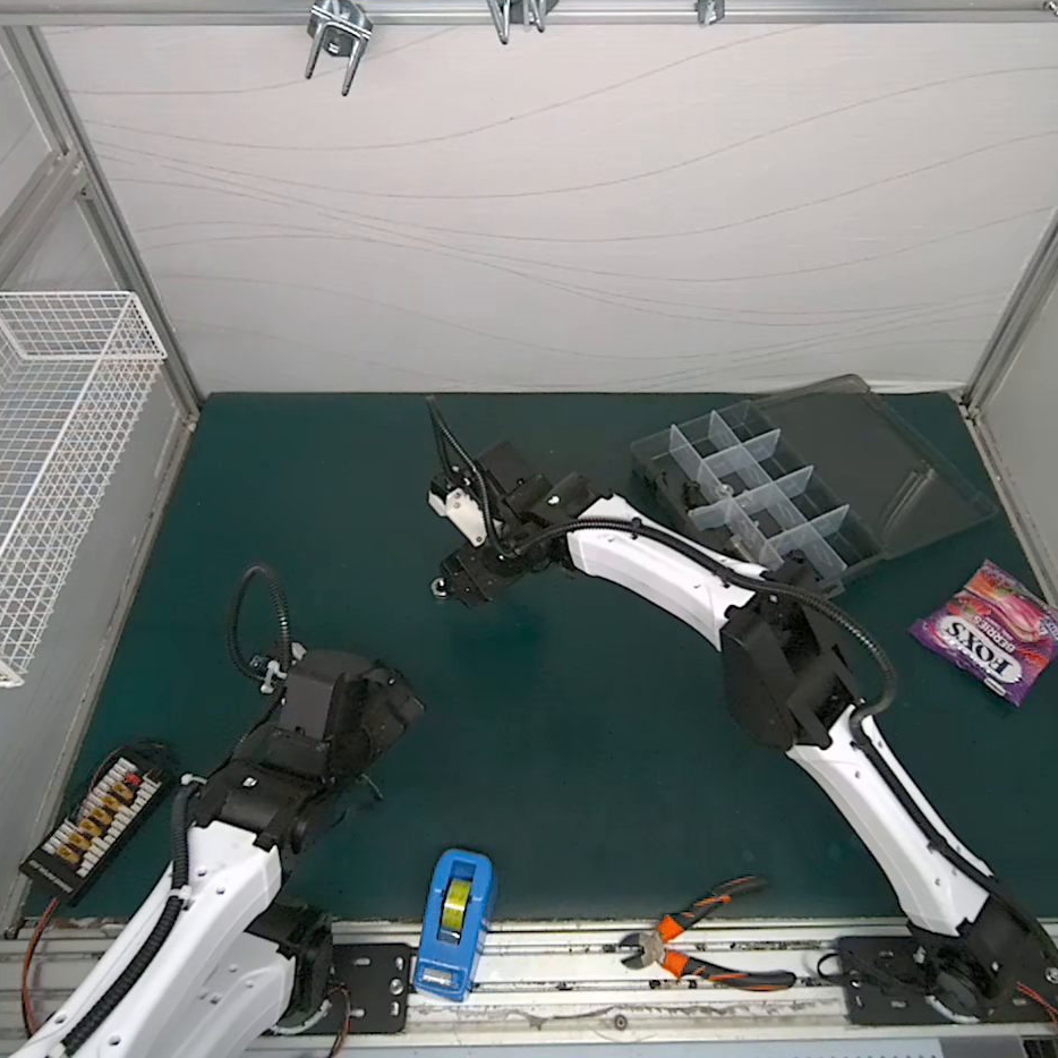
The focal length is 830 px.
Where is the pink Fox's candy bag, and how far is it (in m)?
(1001, 633), 0.966 m
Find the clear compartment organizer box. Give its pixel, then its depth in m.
(830, 478), 1.099 m
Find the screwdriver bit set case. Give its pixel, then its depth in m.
(127, 778), 0.865 m
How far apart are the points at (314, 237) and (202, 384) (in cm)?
34.8
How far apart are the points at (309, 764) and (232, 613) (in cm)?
15.9
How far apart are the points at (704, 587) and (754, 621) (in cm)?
5.2
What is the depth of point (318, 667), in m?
0.652
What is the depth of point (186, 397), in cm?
123.8
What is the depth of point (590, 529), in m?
0.739
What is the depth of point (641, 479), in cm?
113.0
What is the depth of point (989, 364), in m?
1.216
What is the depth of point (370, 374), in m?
1.239
